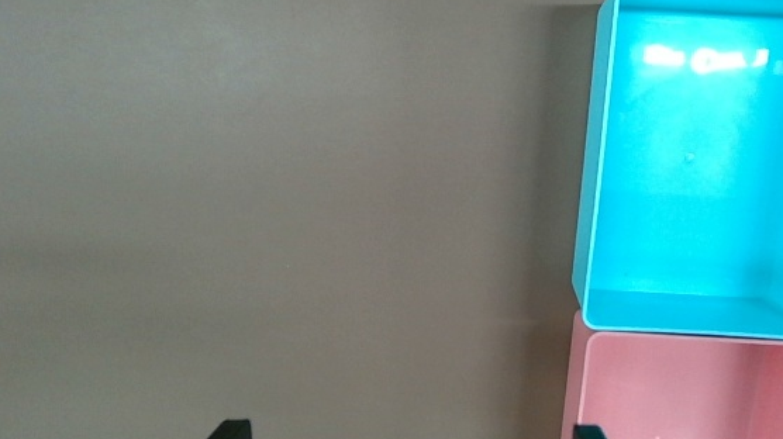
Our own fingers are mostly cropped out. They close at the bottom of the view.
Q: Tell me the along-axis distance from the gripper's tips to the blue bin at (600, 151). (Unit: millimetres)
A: Looks like 333mm.
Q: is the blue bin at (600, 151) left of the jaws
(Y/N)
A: N.
